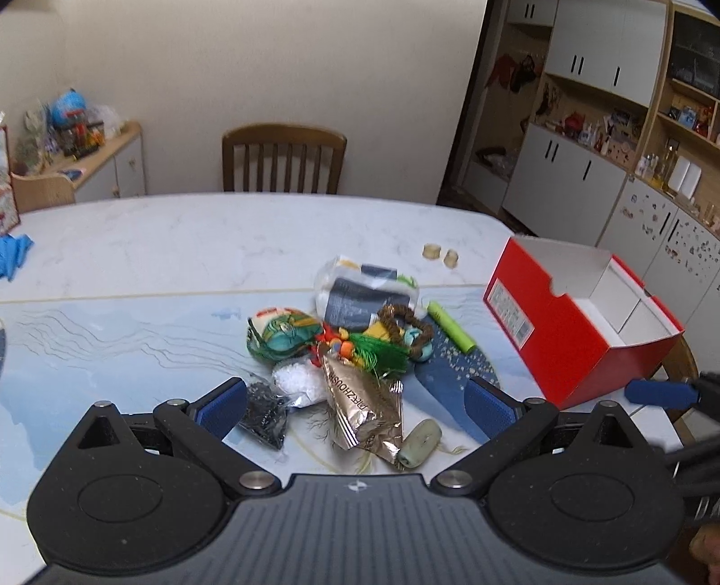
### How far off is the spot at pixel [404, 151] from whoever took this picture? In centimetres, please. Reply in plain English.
Approximately 133.8cm.

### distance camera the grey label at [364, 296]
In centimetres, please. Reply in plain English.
37.4cm or so.

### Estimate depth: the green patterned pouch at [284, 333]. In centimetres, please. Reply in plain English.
I'd estimate 30.0cm.

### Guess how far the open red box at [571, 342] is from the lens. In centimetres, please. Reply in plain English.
Roughly 31.2cm from the viewpoint.

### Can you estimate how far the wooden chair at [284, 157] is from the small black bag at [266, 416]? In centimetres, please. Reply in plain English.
I'd say 113.4cm.

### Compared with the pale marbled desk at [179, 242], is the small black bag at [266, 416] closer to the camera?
Yes.

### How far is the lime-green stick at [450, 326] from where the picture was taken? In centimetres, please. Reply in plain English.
About 39.9cm from the camera.

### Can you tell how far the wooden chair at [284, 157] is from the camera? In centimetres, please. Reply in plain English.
It's about 117.2cm away.

